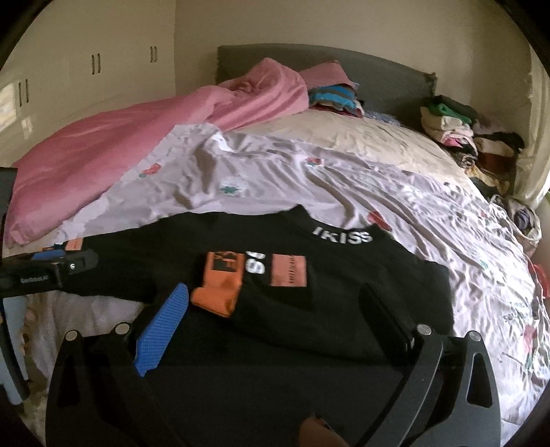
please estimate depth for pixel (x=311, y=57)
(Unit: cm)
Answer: 144.8 centimeters.
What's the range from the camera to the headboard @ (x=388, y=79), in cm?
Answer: 133.1 centimeters.
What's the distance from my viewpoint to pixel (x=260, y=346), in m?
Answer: 0.186 meters.
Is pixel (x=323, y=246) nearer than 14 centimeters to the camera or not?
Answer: No.
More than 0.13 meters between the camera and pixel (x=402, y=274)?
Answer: Yes.
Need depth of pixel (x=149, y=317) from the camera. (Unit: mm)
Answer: 74 millimeters.
